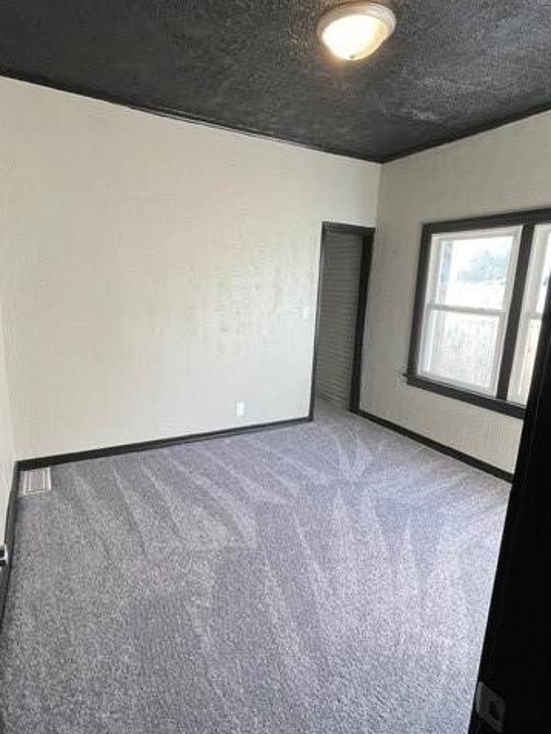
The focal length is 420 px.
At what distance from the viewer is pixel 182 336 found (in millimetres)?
3532

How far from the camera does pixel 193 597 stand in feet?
6.55

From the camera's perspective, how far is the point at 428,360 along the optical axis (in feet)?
13.3

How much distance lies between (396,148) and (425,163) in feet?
1.01

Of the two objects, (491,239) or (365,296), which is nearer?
(491,239)

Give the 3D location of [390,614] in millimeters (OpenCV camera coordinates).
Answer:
(531, 1155, 2002)

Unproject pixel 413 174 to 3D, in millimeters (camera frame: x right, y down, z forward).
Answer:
(1275, -1793, 3976)

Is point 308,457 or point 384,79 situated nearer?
point 384,79

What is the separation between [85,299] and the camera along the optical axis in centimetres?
307

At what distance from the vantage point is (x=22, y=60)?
2428 millimetres

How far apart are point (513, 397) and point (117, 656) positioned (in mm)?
3132

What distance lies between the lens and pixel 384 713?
5.06ft

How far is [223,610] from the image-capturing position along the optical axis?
1938mm

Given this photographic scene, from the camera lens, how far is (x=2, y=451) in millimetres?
2451

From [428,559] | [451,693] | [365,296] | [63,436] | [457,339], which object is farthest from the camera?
[365,296]

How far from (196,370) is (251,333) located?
0.62 m

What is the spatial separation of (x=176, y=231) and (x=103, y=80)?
106cm

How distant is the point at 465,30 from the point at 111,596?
3218 millimetres

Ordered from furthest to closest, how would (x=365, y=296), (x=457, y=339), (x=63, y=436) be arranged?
(x=365, y=296)
(x=457, y=339)
(x=63, y=436)

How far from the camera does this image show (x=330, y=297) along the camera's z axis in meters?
5.20

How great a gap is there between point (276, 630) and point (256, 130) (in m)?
3.50

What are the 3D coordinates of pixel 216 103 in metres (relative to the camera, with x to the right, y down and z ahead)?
(-0.42, -1.87, 2.98)

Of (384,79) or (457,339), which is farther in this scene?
(457,339)
